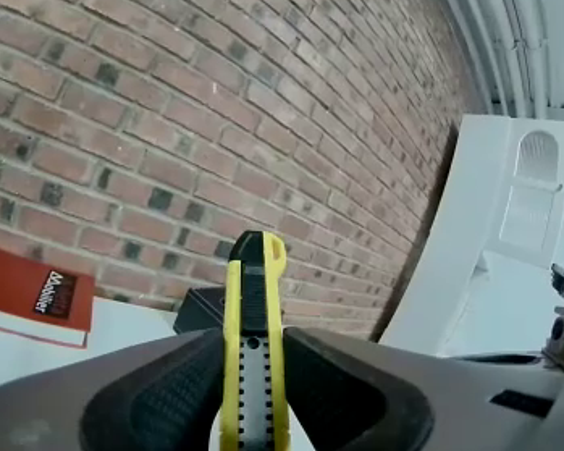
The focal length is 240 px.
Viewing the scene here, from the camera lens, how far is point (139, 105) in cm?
35.3

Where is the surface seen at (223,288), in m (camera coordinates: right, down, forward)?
(-0.121, 0.135, 0.499)

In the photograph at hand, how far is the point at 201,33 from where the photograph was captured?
373 mm

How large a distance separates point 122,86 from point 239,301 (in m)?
0.428

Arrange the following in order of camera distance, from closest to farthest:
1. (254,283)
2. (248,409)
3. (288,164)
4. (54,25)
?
(248,409) < (254,283) < (54,25) < (288,164)

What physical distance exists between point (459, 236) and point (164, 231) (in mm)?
1143

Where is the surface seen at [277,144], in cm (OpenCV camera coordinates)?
(-0.9, -18.7, 54.7)

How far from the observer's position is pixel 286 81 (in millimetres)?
514

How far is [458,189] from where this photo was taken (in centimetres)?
103.2

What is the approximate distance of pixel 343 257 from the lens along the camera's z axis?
819 mm

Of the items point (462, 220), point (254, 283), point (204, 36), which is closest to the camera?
point (254, 283)

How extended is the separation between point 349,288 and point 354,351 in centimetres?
87.5

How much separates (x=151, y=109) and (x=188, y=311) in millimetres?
378

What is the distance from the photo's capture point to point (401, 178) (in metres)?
0.919

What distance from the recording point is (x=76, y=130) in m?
0.302

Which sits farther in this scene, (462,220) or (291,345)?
(462,220)

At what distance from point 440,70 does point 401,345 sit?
1.275 meters

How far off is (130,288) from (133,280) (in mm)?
20

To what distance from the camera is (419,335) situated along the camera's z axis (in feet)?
3.159

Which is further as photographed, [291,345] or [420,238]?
[420,238]

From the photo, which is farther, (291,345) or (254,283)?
(254,283)

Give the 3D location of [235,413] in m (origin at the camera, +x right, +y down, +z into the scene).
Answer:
(-0.016, 0.074, 0.082)

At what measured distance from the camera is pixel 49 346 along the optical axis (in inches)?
8.72
